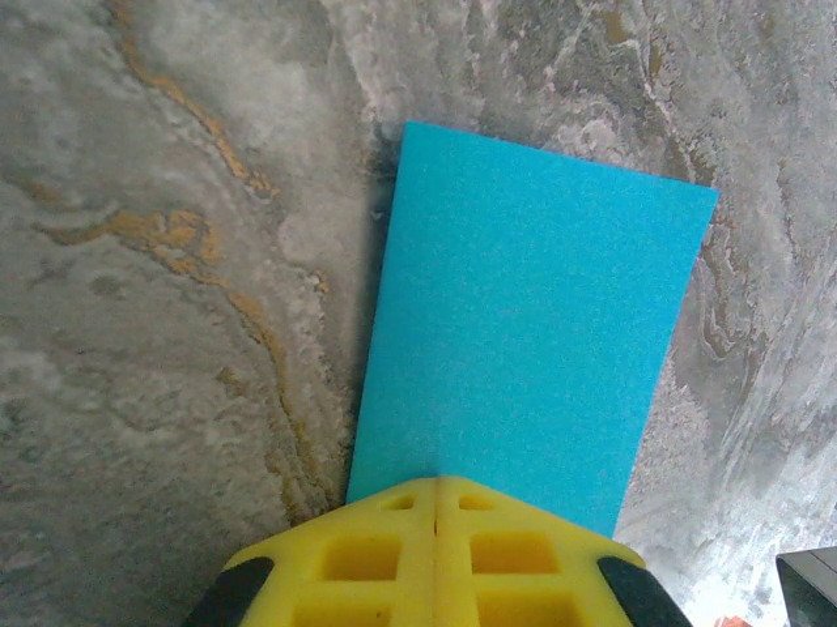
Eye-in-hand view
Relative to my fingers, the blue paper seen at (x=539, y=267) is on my right.
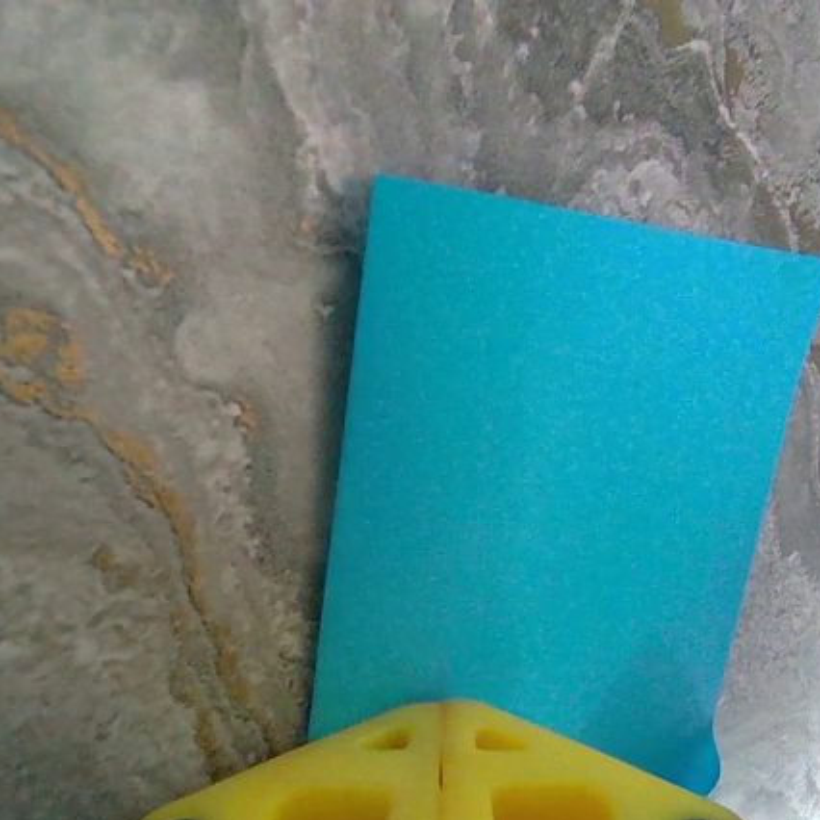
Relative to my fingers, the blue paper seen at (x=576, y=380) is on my right.
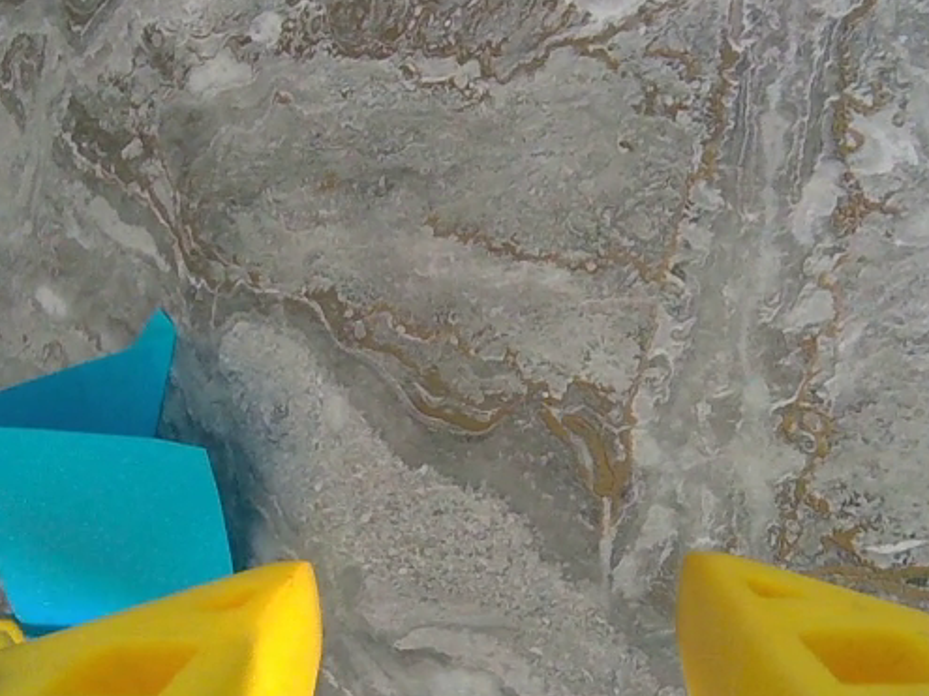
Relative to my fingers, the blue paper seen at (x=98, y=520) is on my left.
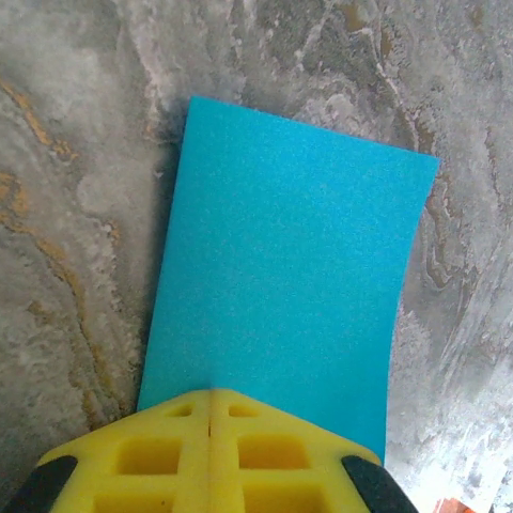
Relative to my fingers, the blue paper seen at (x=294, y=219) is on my right.
